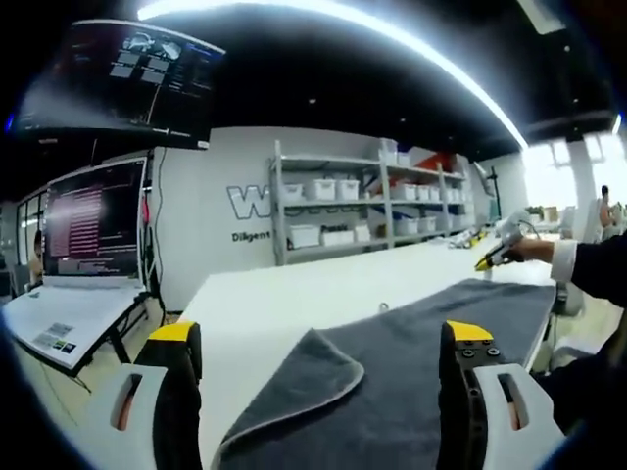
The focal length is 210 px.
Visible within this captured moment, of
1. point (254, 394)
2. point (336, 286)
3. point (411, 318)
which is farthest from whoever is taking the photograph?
point (336, 286)

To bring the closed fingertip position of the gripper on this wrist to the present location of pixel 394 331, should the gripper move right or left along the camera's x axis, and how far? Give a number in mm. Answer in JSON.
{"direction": "right", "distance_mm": 145}

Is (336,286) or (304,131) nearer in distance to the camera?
(336,286)

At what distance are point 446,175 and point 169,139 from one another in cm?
460.7

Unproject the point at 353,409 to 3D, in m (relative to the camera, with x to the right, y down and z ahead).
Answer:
(0.040, 0.196, 0.167)

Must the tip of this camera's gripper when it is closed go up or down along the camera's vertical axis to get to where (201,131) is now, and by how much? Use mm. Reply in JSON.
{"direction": "up", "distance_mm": 292}

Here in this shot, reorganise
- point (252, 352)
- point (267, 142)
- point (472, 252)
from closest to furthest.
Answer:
1. point (252, 352)
2. point (472, 252)
3. point (267, 142)

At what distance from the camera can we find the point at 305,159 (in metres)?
2.44

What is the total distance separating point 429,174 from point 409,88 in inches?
69.71

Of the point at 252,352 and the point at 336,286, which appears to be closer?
the point at 252,352

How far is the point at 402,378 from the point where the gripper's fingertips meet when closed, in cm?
19.7

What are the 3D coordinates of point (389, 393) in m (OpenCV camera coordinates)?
(0.087, 0.192, 0.185)

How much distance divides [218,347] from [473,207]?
5.86 m

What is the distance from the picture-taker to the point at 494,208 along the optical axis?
163.1 cm

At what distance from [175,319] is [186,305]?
28.2 cm

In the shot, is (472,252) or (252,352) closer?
(252,352)

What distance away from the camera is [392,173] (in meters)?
3.35

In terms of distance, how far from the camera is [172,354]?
0.07 meters

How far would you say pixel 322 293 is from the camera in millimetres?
634

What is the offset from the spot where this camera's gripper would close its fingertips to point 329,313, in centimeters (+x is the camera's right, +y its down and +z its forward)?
(3.1, 13.8, 34.2)

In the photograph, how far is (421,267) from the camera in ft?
2.60

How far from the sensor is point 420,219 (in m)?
3.39

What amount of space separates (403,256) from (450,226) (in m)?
3.28

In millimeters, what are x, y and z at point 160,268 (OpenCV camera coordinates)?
(-2009, 445, 2074)

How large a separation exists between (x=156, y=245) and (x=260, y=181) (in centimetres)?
170.7

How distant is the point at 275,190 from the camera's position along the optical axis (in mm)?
2760

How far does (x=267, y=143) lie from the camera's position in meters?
2.90
